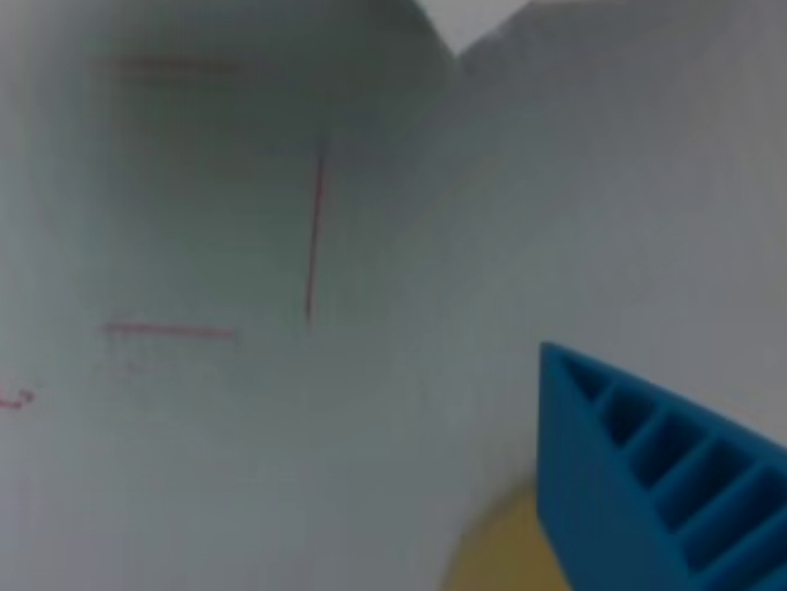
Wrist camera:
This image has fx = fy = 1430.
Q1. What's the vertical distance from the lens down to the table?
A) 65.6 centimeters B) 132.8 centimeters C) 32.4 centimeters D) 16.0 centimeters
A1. C

